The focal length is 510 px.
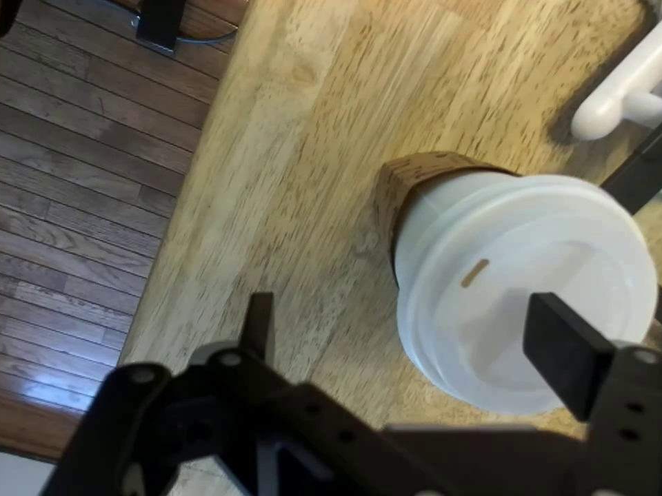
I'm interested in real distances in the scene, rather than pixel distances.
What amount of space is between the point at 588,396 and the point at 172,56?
115.5 cm

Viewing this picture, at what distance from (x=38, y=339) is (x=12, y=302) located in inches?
4.88

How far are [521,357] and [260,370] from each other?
3.94 inches

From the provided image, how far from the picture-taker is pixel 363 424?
8.9cm

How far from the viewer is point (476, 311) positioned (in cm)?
16.2

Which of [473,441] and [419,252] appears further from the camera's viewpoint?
[419,252]

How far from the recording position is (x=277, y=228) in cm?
27.3

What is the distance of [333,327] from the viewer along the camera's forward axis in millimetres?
300

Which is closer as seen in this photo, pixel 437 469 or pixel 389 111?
pixel 437 469

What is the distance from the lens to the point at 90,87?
3.658 ft

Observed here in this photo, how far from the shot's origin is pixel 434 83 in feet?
0.83

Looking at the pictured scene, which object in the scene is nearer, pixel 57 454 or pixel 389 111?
pixel 389 111

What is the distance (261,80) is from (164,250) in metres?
0.11

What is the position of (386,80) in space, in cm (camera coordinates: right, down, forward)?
(2.7, -8.2, 24.9)

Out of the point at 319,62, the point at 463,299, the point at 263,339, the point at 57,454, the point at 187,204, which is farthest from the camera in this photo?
the point at 57,454

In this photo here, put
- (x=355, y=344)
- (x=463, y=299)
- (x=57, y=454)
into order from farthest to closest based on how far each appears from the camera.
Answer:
(x=57, y=454), (x=355, y=344), (x=463, y=299)

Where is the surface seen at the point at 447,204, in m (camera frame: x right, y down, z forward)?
(0.039, -0.014, 0.172)

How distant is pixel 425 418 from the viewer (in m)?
0.33

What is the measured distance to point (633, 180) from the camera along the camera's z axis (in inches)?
8.60

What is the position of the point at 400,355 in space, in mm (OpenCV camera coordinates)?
(43, 66, 313)

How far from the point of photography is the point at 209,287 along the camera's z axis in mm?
283

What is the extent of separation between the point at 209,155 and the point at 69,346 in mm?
1329

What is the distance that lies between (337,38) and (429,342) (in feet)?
0.50
